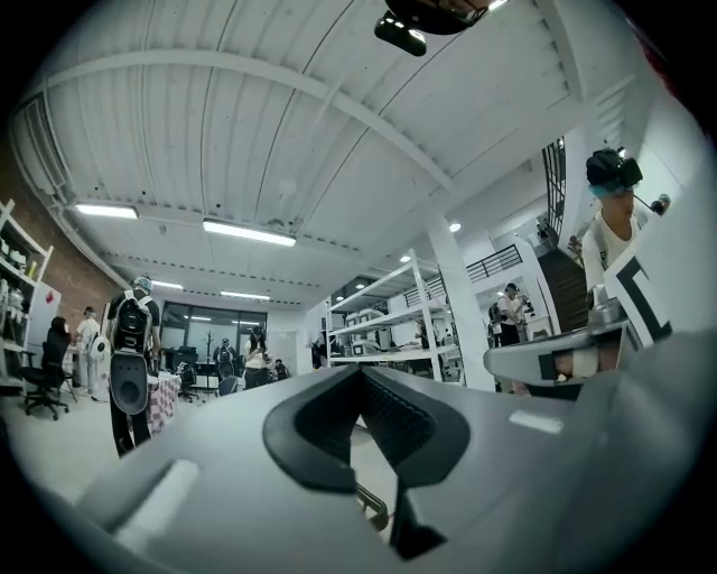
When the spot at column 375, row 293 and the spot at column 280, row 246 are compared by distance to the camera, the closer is the spot at column 375, row 293.
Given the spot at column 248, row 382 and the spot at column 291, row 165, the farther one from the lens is the spot at column 248, row 382.
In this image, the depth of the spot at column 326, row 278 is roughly 4.35 meters.
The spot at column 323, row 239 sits 2.81 meters from the camera.
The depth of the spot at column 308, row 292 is 4.77 meters.
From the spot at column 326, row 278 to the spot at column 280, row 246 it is 1.71 meters.
